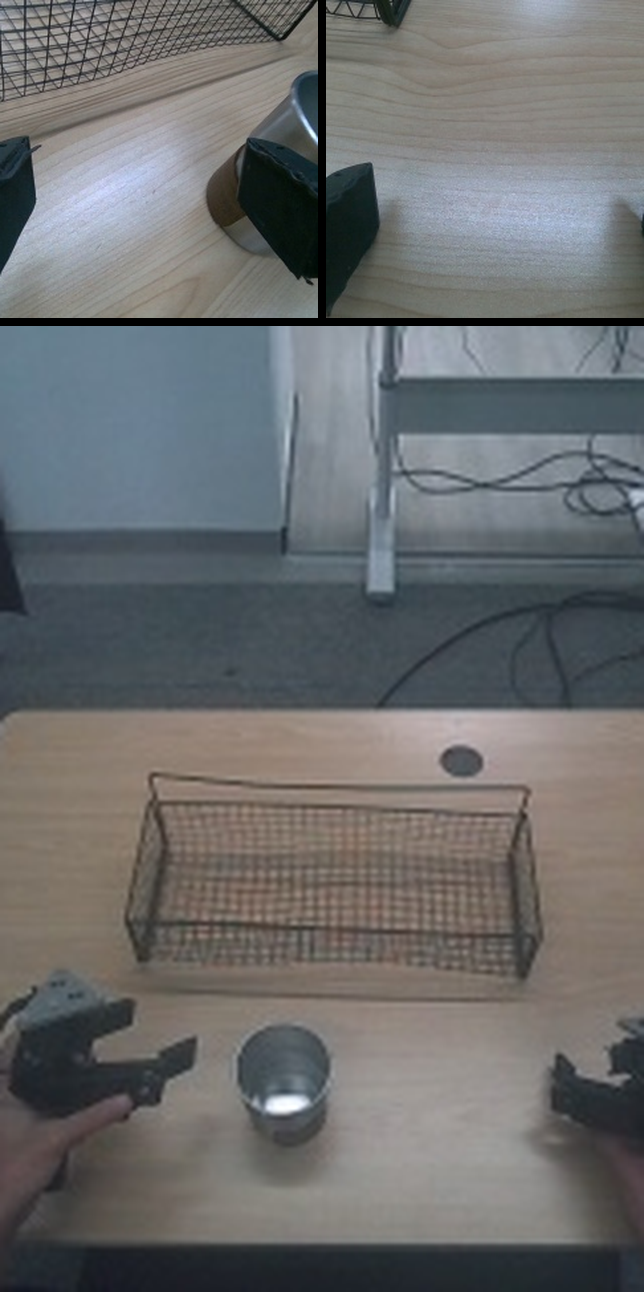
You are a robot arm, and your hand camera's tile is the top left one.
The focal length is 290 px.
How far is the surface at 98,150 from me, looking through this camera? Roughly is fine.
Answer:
I'd estimate 18 cm.
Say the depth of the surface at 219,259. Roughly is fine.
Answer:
17 cm or so.
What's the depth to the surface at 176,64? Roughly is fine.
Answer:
It's roughly 27 cm from the lens.
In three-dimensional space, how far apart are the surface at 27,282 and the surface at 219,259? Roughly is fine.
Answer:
Around 11 cm.
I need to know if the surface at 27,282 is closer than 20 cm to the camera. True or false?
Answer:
True
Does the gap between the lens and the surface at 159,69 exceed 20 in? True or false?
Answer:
False
